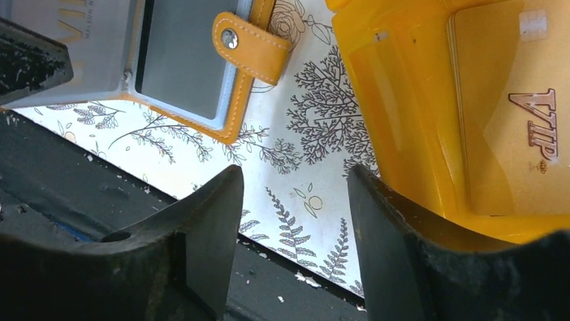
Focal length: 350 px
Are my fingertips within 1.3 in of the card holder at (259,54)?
no

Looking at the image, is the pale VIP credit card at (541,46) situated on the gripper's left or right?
right

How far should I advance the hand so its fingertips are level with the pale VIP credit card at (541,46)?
0.026 m

